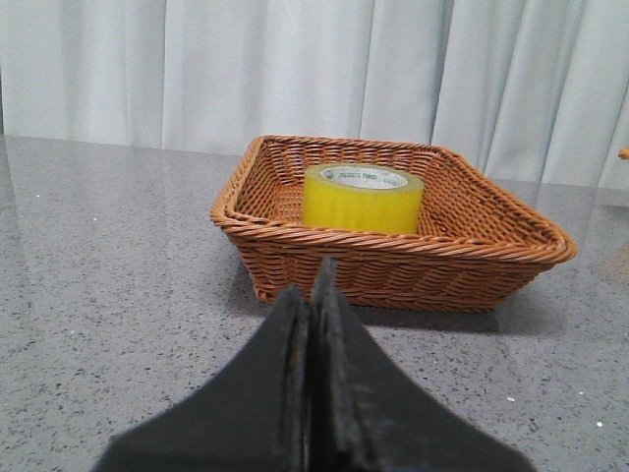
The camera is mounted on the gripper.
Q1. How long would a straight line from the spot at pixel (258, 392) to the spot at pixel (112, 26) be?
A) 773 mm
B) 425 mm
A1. A)

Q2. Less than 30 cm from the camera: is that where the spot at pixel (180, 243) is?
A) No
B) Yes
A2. A)

